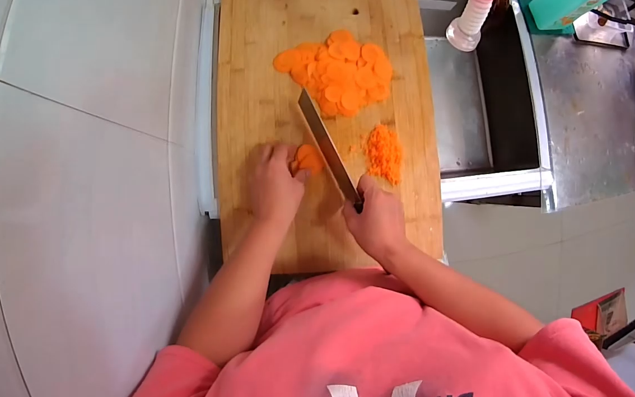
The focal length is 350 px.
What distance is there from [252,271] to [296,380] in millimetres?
187

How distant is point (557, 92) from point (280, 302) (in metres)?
0.68

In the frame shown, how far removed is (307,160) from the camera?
0.53 m

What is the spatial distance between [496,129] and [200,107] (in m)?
0.66

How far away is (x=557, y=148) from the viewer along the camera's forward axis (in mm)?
576

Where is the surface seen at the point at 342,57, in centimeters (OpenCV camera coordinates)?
(3.8, -21.9, 50.5)

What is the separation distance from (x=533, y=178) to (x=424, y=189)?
0.25 meters

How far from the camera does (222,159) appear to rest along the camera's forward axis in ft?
1.76

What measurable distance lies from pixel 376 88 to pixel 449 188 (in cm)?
21.3

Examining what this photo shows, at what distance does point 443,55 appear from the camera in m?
0.79

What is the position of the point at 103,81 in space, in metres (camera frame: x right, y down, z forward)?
(-0.265, -0.133, 0.345)

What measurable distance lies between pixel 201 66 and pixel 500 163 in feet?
2.25

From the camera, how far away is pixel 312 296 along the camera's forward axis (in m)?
0.44

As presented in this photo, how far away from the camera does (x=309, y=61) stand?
50.4cm

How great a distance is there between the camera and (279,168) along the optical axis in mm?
461

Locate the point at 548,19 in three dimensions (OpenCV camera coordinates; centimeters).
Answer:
(48.1, -34.9, 51.8)

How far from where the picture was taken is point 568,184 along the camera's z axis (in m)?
0.58

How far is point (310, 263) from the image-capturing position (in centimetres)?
54.7
